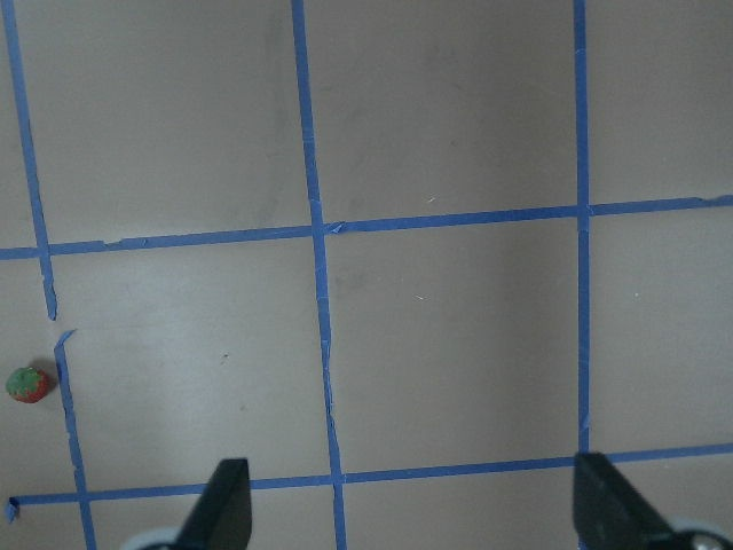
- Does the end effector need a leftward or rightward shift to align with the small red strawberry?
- Easy: left.
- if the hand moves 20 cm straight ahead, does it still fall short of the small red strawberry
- yes
